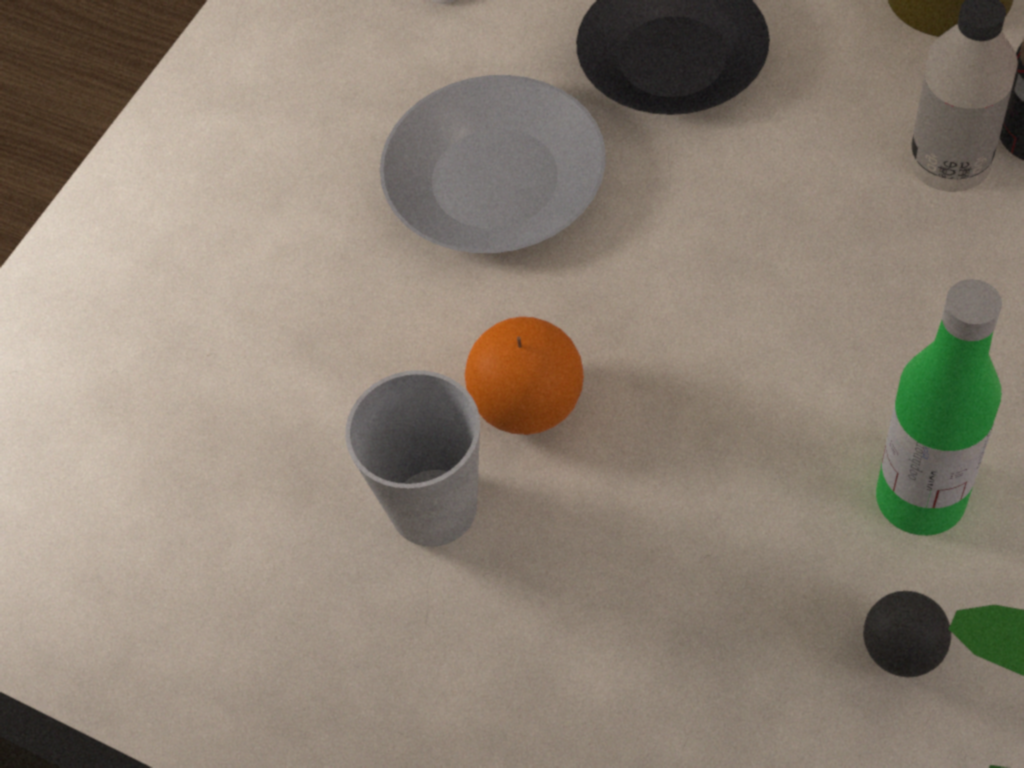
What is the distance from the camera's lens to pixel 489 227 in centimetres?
125.9

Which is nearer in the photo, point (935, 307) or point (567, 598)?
point (567, 598)

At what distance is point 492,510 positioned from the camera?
1.139 m

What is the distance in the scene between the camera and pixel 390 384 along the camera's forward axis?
1074 millimetres

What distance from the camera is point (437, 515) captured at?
42.41 inches

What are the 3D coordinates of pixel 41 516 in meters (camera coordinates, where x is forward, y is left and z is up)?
(1.165, 0.328, -0.092)

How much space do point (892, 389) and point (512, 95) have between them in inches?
14.94

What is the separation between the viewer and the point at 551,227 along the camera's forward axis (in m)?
1.235

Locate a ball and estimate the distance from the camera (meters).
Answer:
[907,634], 1.014 meters

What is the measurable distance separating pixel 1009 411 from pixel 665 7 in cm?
44.3

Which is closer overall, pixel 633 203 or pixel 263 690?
pixel 263 690

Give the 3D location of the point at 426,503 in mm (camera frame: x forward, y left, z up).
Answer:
(1055, 54, -75)

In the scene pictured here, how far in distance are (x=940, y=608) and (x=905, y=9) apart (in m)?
0.527

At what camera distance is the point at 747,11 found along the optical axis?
133.1 cm

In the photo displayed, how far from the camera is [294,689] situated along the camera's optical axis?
1083 mm

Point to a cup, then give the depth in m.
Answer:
(419,448), 1.133 m

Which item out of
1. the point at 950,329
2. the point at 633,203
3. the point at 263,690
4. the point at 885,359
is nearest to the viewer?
the point at 950,329

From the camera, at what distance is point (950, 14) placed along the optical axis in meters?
1.302

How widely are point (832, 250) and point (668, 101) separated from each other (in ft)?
0.600
